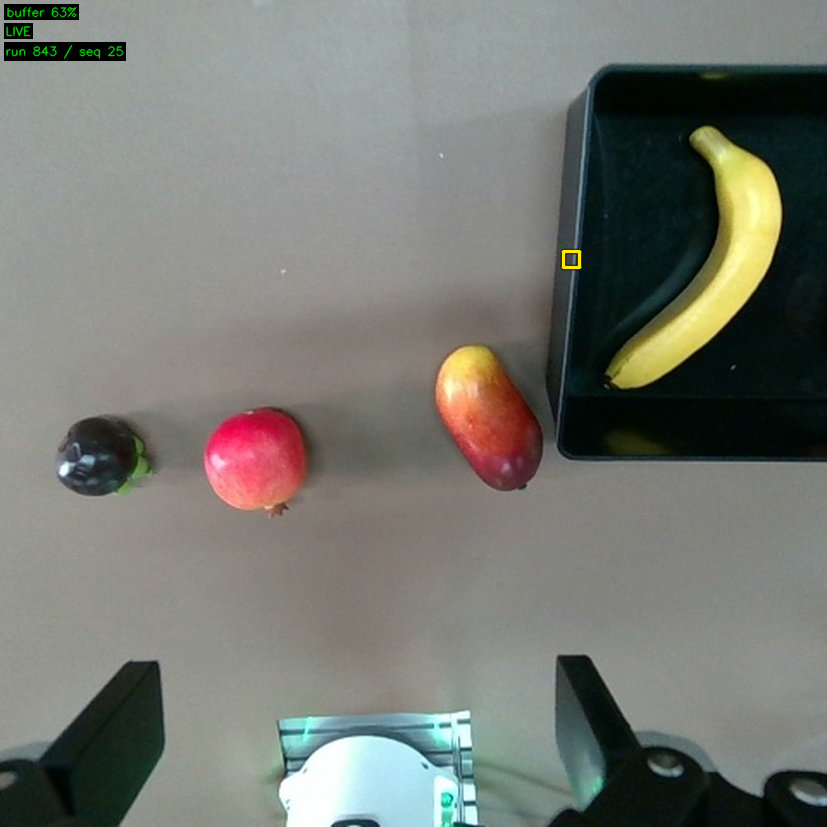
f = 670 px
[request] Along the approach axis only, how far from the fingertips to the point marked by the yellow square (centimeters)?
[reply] Approx. 26.2 centimetres
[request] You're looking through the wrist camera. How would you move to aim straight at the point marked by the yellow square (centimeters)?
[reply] 11.2 centimetres right, 14.0 centimetres up
